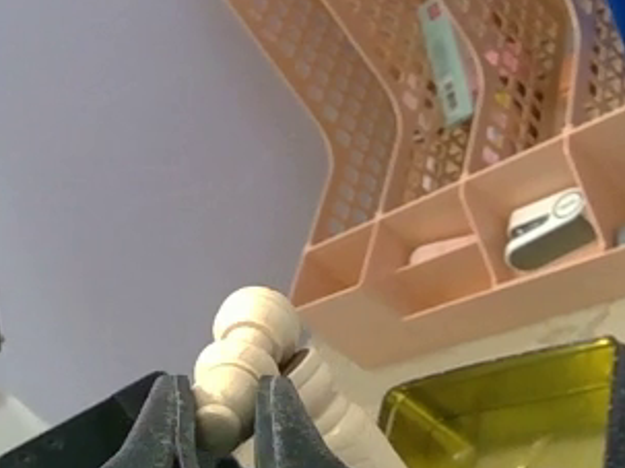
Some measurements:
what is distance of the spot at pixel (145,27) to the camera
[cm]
About 76.3 centimetres.

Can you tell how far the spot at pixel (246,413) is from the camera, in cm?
It's roughly 12.3 centimetres from the lens.

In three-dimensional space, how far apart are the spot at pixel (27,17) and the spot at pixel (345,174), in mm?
About 291 millimetres apart.

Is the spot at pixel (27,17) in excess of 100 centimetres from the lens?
Nope.

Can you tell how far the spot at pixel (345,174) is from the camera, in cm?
Estimated at 78.3 centimetres.

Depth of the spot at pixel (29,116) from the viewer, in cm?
I'd say 71.6 centimetres.

